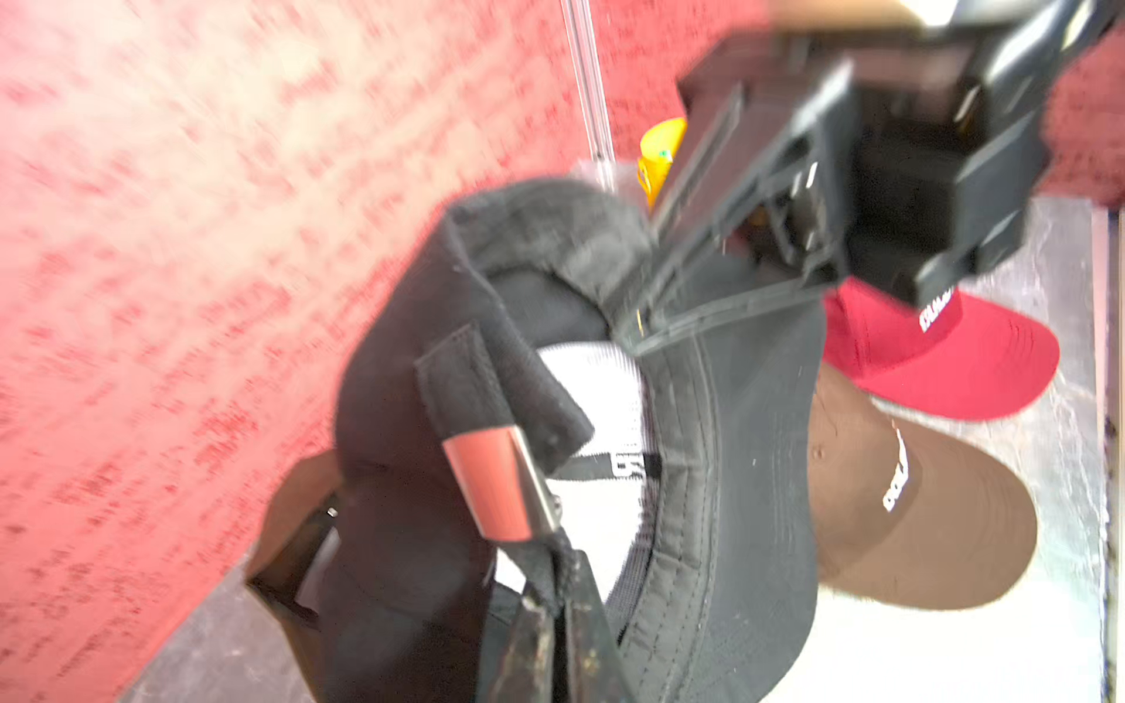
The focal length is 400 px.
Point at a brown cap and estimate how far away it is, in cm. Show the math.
Pixel: (923, 514)
Opposite edges: (853, 593), (942, 434)
Apparent size = sqrt((942 - 853)^2 + (593 - 434)^2) = 182 px
Actual size ≈ 15.1 cm
Depth = focal length * actual size / apparent size = 400 * 15.1 / 182 = 33.2 cm
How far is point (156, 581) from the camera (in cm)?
43.9
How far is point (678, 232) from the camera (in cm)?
12.2
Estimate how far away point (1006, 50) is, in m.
0.083
